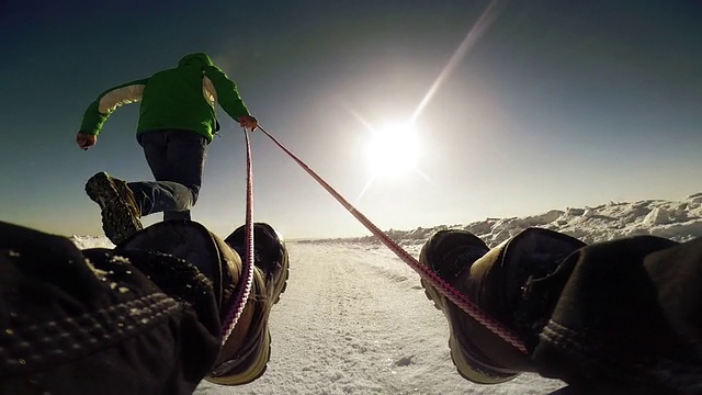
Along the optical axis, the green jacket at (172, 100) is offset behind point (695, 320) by 6ft.
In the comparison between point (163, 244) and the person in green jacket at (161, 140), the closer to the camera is point (163, 244).
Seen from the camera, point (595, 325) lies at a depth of 3ft.
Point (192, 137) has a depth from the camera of 9ft.
